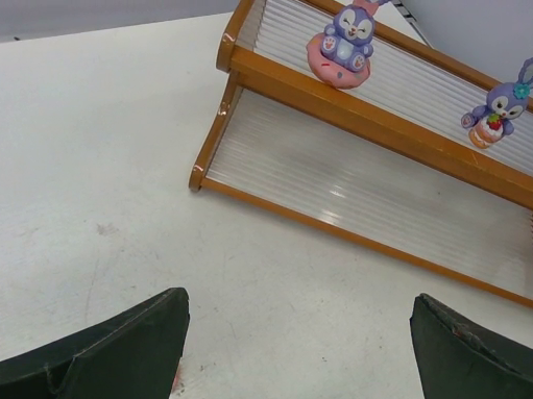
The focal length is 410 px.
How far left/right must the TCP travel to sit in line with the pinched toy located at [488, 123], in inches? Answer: 6.6 in right to line up with the pinched toy located at [488, 123].
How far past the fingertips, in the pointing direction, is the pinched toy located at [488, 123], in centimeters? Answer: About 26.1 cm.
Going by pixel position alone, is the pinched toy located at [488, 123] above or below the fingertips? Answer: In the shot, the pinched toy located at [488, 123] is above the fingertips.
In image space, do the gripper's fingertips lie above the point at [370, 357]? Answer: Yes.
